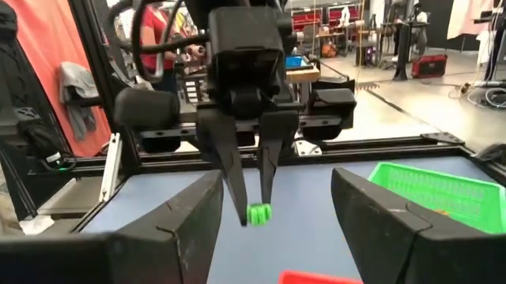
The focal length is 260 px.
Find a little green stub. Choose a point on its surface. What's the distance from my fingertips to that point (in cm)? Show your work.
Where the fingertips would meet: at (276, 184), depth ≈ 10.9 cm
Little green stub: at (258, 213), depth ≈ 16.9 cm
Ahead = object depth - fingertip depth = 16.9 - 10.9 = 6.0 cm
Right of the fingertips ≈ -0.6 cm
Down from the fingertips ≈ 2.9 cm
Total distance = √(ahead² + right² + down²) = √(6.0² + (-0.6)² + 2.9²) = 6.7 cm
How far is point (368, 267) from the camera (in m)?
0.079
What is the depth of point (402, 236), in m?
0.063
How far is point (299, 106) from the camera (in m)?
0.213
